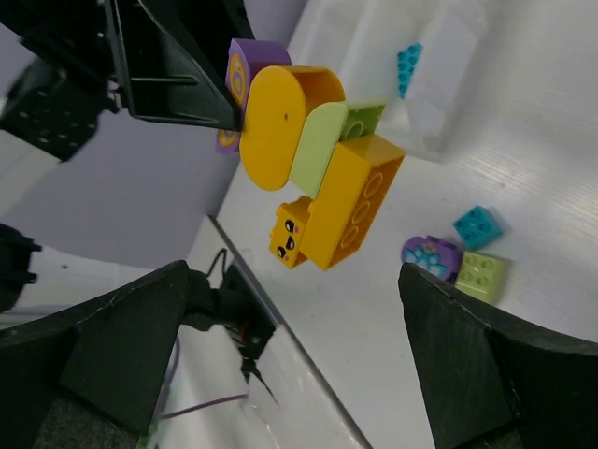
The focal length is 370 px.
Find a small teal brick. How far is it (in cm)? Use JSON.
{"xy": [478, 228], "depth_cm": 34.9}
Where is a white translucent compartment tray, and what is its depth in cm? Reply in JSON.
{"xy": [356, 37], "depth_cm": 45.3}
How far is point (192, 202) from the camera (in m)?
0.844
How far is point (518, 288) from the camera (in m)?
0.330
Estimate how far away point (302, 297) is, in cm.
56.0
